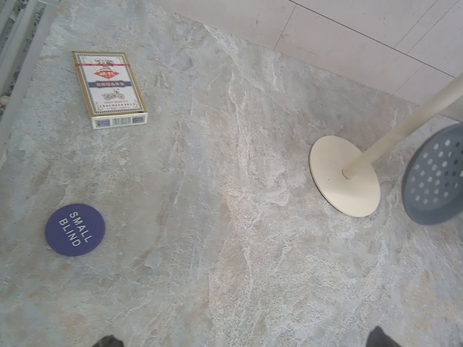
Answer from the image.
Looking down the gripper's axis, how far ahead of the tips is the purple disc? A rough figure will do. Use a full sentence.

The approach depth from the fingertips to the purple disc is about 14 centimeters.

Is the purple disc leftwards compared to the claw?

yes

